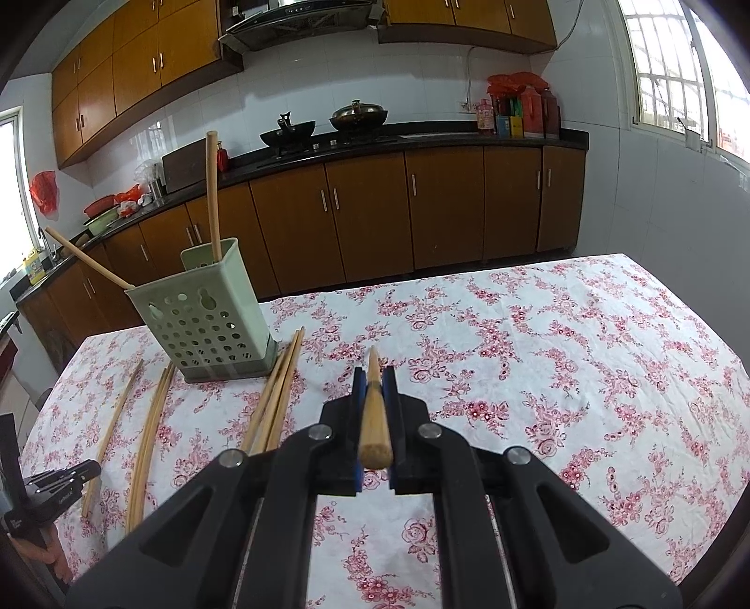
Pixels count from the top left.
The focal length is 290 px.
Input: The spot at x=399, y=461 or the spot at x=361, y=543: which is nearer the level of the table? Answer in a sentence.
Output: Of the spot at x=399, y=461 and the spot at x=361, y=543, the spot at x=361, y=543 is lower.
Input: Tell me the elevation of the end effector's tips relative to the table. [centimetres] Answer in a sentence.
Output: The tool tip's height over the table is 11.7 cm.
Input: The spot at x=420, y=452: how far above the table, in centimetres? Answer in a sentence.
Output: The spot at x=420, y=452 is 14.1 cm above the table.
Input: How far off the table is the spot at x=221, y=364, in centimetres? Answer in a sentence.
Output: The spot at x=221, y=364 is 2.3 cm above the table.
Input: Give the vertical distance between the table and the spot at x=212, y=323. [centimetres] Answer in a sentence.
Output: The spot at x=212, y=323 is 8.0 cm above the table.
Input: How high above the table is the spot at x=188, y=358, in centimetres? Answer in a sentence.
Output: Relative to the table, the height of the spot at x=188, y=358 is 3.7 cm.
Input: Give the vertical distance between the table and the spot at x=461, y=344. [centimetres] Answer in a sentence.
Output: Relative to the table, the height of the spot at x=461, y=344 is 0.0 cm.
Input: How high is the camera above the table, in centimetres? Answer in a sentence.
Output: The camera is 22.0 cm above the table.
